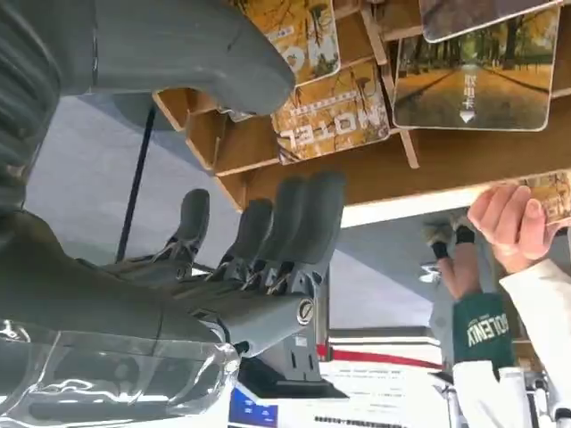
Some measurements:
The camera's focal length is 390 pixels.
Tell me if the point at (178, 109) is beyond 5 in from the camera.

yes

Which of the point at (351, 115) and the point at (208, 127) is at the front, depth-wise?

the point at (351, 115)

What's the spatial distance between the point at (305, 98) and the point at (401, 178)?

2.3 in

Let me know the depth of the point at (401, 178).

7.2 in

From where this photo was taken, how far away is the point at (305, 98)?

6.9 in

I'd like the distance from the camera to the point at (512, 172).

6.3 in

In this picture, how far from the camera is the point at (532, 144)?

6.3 in

